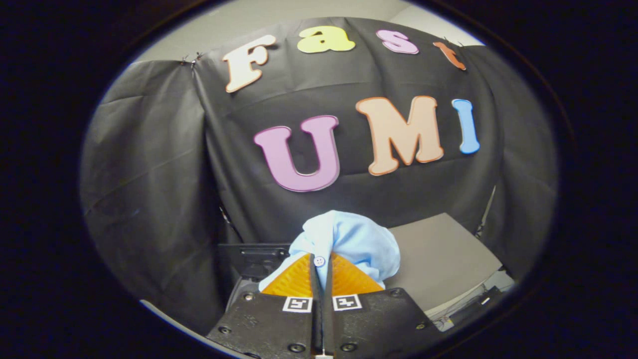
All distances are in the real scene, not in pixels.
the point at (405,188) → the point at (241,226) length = 714 mm
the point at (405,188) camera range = 584 mm
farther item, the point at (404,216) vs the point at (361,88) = The point at (404,216)
